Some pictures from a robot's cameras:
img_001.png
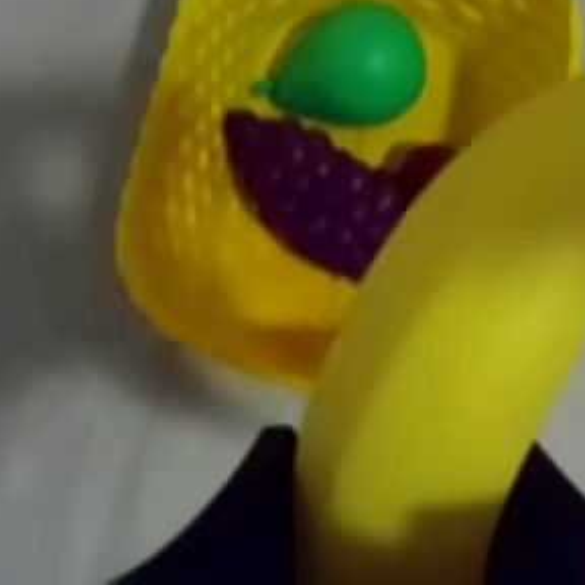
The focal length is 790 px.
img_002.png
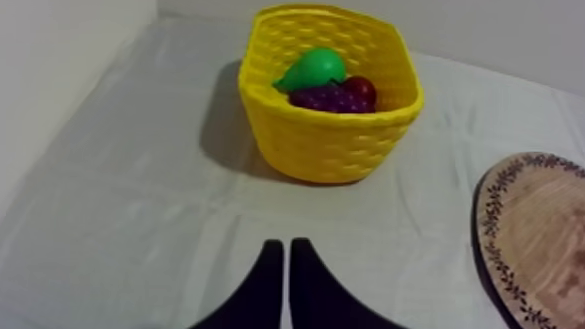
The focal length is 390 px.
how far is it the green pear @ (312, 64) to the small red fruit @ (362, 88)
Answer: About 72mm.
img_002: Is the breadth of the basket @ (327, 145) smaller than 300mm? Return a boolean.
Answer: True
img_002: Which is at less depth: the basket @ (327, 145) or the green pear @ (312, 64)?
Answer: The basket is nearer.
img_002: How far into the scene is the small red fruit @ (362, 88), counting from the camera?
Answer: It's 472mm away.
